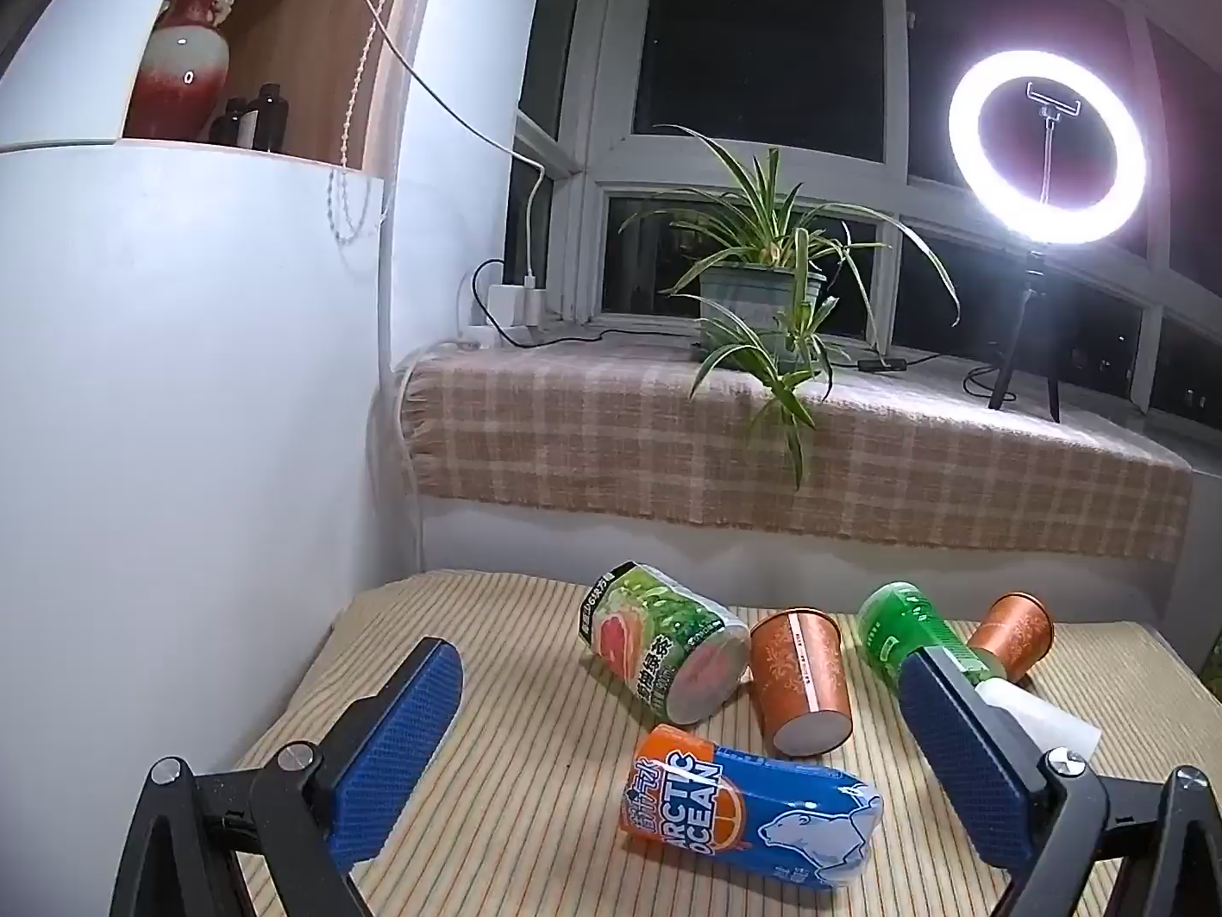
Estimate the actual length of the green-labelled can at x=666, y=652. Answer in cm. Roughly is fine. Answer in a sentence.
Based on the photo, the length of the green-labelled can at x=666, y=652 is estimated at 13 centimetres.
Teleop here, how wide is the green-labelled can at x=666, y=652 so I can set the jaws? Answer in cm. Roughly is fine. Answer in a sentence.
The real-world width of the green-labelled can at x=666, y=652 is close to 8 centimetres.
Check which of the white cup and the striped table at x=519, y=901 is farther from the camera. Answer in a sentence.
Ranking the white cup and the striped table by depth, the farther comes out as the white cup.
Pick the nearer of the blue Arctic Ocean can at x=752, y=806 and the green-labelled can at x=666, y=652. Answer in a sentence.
Of the blue Arctic Ocean can at x=752, y=806 and the green-labelled can at x=666, y=652, nearest the camera position is the blue Arctic Ocean can.
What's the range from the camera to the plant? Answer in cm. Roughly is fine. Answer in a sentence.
Along the camera's viewing axis, the plant is 54 centimetres out.
